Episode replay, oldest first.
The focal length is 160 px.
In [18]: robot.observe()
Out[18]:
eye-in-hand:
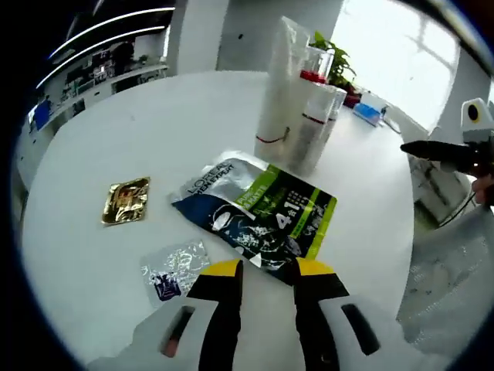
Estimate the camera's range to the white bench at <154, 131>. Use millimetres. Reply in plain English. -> Maybe 242 millimetres.
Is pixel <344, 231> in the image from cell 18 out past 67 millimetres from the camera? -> yep
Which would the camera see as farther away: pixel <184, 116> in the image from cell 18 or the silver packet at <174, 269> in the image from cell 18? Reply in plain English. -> Pixel <184, 116> in the image from cell 18 lies farther out.
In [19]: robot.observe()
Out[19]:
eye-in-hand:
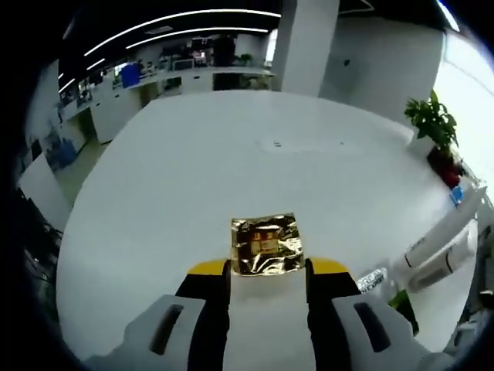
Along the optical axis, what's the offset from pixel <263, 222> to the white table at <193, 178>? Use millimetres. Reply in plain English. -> Depth difference is 102 millimetres.
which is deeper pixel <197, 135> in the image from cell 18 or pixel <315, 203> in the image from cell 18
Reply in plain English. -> Pixel <197, 135> in the image from cell 18 is the more distant one.
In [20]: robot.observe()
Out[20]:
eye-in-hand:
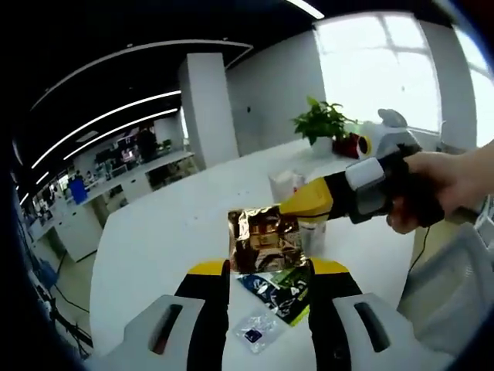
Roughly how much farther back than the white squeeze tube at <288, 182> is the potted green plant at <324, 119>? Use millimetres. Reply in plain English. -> Roughly 592 millimetres.
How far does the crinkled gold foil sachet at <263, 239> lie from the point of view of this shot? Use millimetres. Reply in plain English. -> 136 millimetres from the camera.
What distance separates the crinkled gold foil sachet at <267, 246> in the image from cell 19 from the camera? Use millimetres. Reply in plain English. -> Roughly 132 millimetres from the viewpoint.
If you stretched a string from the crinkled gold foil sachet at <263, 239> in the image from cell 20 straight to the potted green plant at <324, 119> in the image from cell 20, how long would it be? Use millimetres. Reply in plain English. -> It's about 949 millimetres.
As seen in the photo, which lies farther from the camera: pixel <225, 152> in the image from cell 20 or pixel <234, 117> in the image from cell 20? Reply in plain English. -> My answer is pixel <234, 117> in the image from cell 20.
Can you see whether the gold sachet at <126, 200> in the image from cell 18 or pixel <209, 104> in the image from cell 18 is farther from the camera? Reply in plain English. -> That would be pixel <209, 104> in the image from cell 18.
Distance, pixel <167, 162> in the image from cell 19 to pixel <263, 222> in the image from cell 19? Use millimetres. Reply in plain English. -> Roughly 238 millimetres.
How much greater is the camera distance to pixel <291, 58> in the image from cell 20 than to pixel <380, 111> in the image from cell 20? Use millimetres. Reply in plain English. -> Pixel <291, 58> in the image from cell 20 is 1856 millimetres farther back.
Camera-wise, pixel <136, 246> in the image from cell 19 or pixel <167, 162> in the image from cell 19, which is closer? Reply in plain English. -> Pixel <136, 246> in the image from cell 19 sits closer.
